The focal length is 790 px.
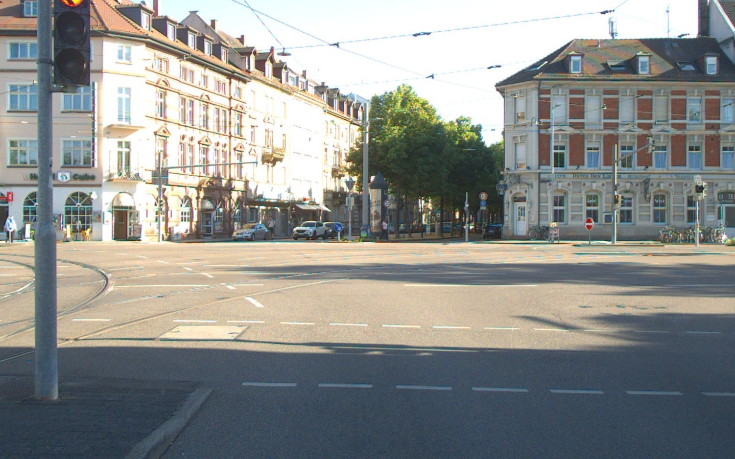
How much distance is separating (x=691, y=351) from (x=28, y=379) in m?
7.08

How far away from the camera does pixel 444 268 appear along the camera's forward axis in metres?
21.6

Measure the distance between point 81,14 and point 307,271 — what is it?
1446 centimetres

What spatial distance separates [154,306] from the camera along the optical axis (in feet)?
40.8

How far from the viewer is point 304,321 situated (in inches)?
429

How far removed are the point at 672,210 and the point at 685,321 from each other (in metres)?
49.5

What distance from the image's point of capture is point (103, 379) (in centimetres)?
700

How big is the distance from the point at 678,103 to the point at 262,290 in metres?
50.5

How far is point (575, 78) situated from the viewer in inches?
2250

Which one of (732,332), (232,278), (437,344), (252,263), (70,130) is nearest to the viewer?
(437,344)

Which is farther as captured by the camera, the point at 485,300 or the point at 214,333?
the point at 485,300

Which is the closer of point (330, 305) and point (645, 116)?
point (330, 305)

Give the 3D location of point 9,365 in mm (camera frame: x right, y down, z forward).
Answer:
(-3437, 1246, 7623)

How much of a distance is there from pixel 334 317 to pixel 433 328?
60.7 inches

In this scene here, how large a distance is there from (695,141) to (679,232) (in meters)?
9.03

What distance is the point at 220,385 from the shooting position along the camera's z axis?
7.02 metres

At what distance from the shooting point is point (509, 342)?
945 centimetres

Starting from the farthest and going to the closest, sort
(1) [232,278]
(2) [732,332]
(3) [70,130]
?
1. (3) [70,130]
2. (1) [232,278]
3. (2) [732,332]

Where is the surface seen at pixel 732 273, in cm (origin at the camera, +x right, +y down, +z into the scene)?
(949, 110, 2050)

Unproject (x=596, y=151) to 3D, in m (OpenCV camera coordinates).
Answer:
(16.87, -5.45, 58.15)

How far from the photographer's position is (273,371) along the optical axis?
24.9ft

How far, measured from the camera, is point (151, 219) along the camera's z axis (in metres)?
59.9

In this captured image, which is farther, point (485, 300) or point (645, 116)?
point (645, 116)
